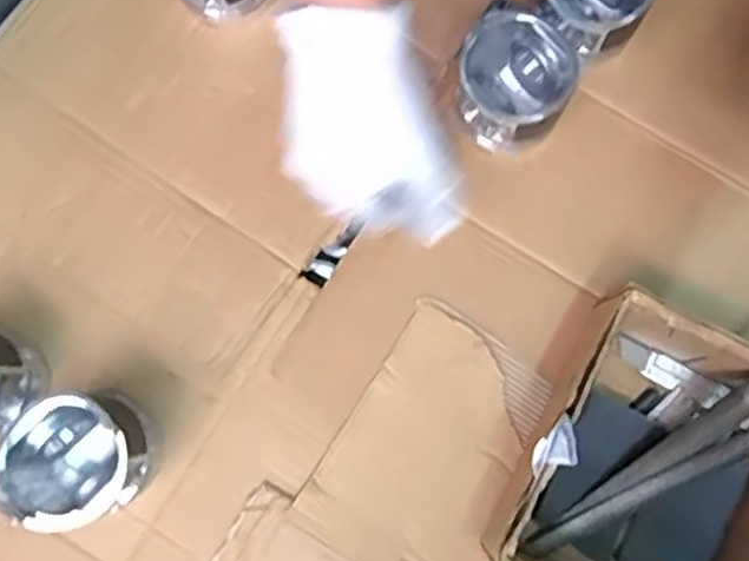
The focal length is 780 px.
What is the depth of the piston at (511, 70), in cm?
59.3
